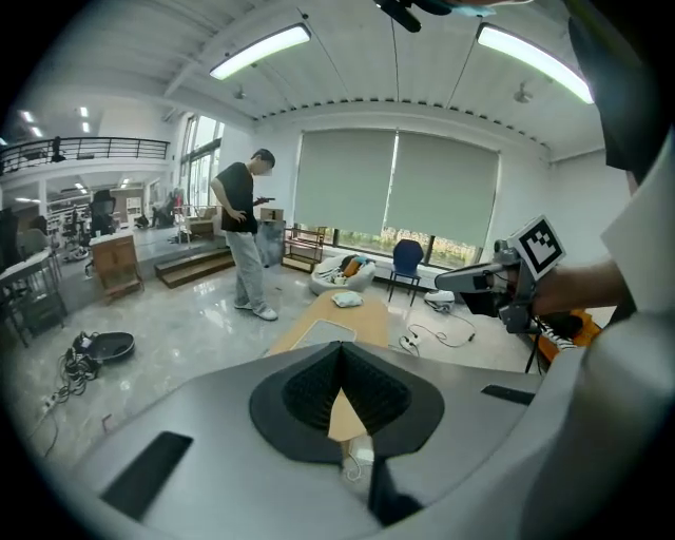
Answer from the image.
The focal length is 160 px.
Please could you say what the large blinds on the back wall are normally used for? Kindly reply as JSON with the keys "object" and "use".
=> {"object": "window blinds", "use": "covering windows to block sunlight and give privacy"}
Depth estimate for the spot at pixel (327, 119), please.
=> Close to 2.27 m.
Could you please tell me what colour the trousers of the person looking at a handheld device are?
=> The trousers are light grey.
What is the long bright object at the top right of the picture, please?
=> A ceiling light
